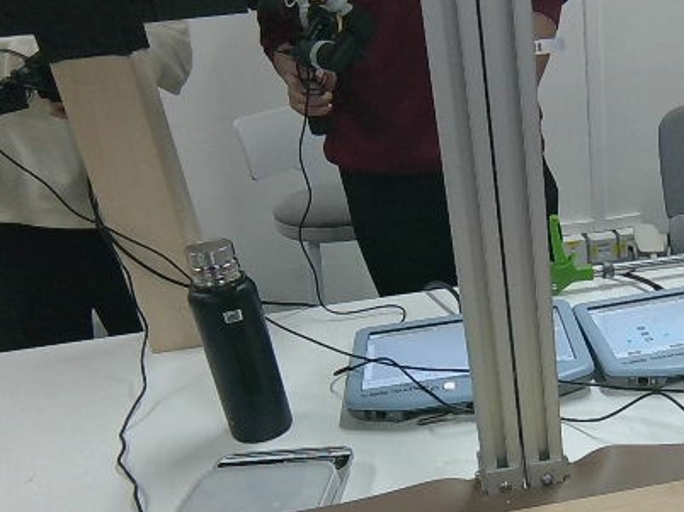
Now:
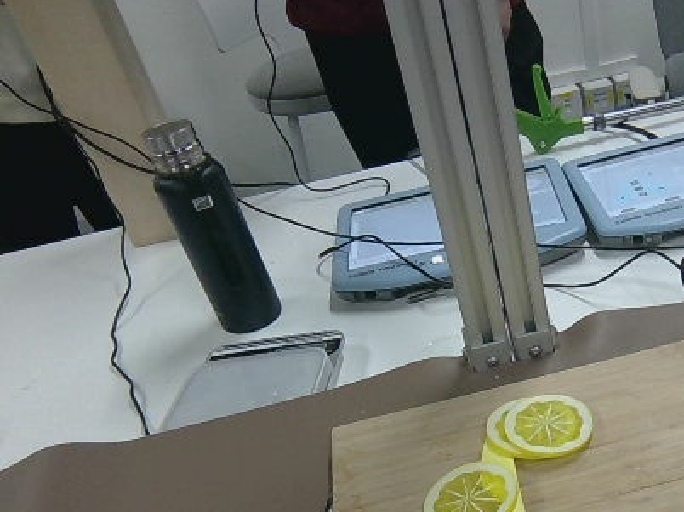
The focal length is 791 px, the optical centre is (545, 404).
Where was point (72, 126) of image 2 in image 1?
[111, 236]
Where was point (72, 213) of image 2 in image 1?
[89, 316]
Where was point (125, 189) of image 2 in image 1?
[153, 298]
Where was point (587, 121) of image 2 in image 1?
[597, 269]
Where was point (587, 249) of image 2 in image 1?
[594, 386]
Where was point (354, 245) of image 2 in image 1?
[369, 367]
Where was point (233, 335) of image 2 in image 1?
[243, 444]
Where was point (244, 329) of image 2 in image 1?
[254, 438]
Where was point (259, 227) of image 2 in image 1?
[280, 342]
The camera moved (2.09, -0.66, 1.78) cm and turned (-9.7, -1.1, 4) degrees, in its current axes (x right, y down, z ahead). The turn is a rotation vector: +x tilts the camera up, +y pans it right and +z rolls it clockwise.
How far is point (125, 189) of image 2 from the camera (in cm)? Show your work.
In image 1: (153, 298)
Lens distortion: small
Corrected for the turn = (153, 298) rotated by (9.7, 1.1, -4) degrees = (147, 187)
Parallax in x = 147 - 125 = 22 px
Pixels from centre = 147 - 545 = -398 px
Depth = (focal length * move right - pixels from centre * move ahead) / parallax = (791 * 2.09 - (-398) * 1.78) / 22 = (1653.19 - (-708.44)) / 22 = 2361.63 / 22 = 107.3 cm
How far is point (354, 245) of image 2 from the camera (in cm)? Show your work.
In image 1: (369, 367)
Lens distortion: small
Corrected for the turn = (369, 367) rotated by (9.7, 1.1, -4) degrees = (374, 243)
Parallax in x = 374 - 354 = 20 px
Pixels from centre = 374 - 545 = -171 px
Depth = (focal length * move right - pixels from centre * move ahead) / parallax = (791 * 2.09 - (-171) * 1.78) / 20 = (1653.19 - (-304.38)) / 20 = 1957.57 / 20 = 97.9 cm
